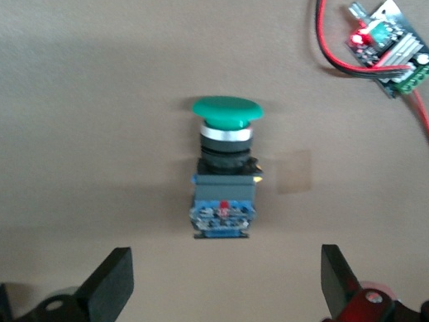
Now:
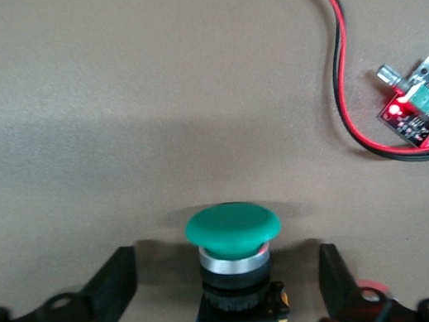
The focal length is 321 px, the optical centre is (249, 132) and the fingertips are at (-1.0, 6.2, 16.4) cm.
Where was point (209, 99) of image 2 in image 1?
[214, 11]
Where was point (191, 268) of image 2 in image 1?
[190, 142]
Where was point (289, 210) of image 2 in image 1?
[267, 107]
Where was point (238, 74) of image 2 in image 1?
out of view
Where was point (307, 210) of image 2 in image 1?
[280, 108]
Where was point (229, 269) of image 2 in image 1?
[223, 137]
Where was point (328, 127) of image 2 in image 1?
[306, 46]
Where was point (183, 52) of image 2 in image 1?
out of view
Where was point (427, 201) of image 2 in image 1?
[368, 111]
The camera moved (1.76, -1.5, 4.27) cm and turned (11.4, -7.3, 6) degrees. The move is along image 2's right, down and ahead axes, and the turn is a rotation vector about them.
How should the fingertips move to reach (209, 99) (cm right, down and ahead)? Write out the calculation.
Same point in image 1: (214, 11)
Lens distortion: small
With the camera's turn undone = (214, 11) rotated by (-11.4, 7.3, -6) degrees = (247, 82)
Parallax in x = 247 - 209 = 38 px
Pixels from centre = 247 - 249 = -2 px
Depth = (focal length * move right - pixels from centre * move ahead) / parallax = (321 * 1.76 - (-2) * 4.27) / 38 = (564.96 - (-8.54)) / 38 = 573.5 / 38 = 15.1 cm
Right of the camera = (x - centre x) * depth / focal length = (209 - 249) * 15.1 / 321 = -1.9 cm
Down from the camera = (y - centre y) * depth / focal length = (99 - 132) * 15.1 / 321 = -1.6 cm
Offset = (right, down, depth) - fingertips = (-1.9, -1.6, 15.1) - (-1.0, 6.2, 16.4) = (-0.9, -7.8, -1.3) cm
Between the fingers? no
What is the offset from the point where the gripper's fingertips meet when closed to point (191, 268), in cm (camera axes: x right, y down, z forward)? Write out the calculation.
Same point in image 1: (190, 142)
Lens distortion: small
With the camera's turn undone = (190, 142) rotated by (-11.4, 7.3, -6) degrees = (235, 211)
Parallax in y = 211 - 268 = -57 px
Pixels from centre = 211 - 132 = 79 px
Depth = (focal length * move down - pixels from centre * move ahead) / parallax = (321 * (-1.5) - 79 * 4.27) / (-57) = (-481.5 - 337.33) / (-57) = -818.83 / (-57) = 14.4 cm
Right of the camera = (x - centre x) * depth / focal length = (191 - 249) * 14.4 / 321 = -2.6 cm
Down from the camera = (y - centre y) * depth / focal length = (268 - 132) * 14.4 / 321 = 6.1 cm
Offset = (right, down, depth) - fingertips = (-2.6, 6.1, 14.4) - (-1.0, 6.2, 16.4) = (-1.6, -0.1, -2.0) cm
Between the fingers? yes
